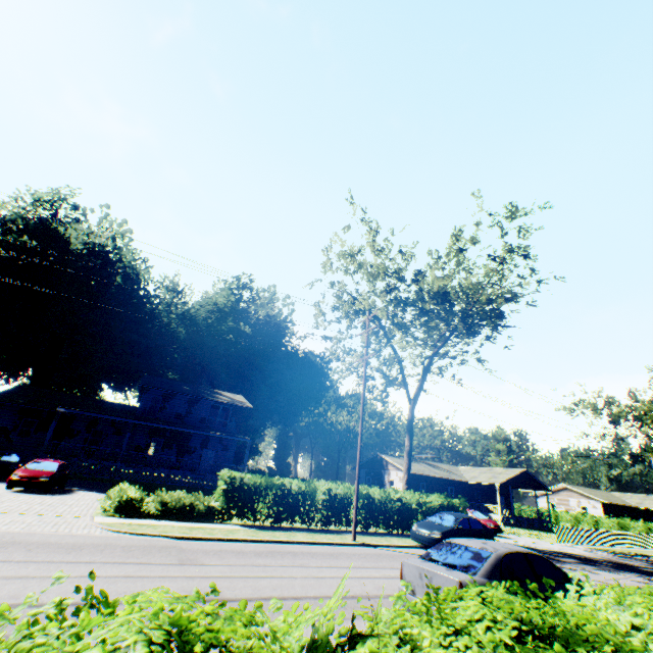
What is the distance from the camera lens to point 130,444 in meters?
30.3

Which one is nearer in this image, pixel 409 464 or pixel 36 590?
pixel 36 590

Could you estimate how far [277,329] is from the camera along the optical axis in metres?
62.1

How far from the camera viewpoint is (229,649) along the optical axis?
160cm

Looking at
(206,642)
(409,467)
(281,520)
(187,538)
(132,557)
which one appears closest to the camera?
(206,642)

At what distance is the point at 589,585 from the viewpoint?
2.79m

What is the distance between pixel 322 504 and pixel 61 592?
13779 mm

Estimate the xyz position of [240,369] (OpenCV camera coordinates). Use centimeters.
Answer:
(-1419, 713, 5372)

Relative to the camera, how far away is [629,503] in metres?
56.0

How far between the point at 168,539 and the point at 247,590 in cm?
541

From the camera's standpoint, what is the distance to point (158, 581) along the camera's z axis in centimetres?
726

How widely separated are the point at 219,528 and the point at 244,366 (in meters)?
41.7

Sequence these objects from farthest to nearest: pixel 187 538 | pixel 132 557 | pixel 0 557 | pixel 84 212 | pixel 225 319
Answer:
1. pixel 225 319
2. pixel 84 212
3. pixel 187 538
4. pixel 132 557
5. pixel 0 557

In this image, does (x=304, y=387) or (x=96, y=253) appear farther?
(x=304, y=387)

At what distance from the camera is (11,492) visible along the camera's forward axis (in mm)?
17062

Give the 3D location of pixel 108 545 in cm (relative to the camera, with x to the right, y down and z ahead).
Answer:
(-634, 637, 951)

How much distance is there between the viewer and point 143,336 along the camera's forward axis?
137 feet

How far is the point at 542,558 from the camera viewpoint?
23.0 feet

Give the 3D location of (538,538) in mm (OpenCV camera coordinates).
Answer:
(18177, 18177, 28031)

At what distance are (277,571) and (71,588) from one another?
4818 millimetres

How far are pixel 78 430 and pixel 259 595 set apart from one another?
29928 millimetres

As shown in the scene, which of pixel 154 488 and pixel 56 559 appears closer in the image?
pixel 56 559

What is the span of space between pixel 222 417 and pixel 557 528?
34.5m
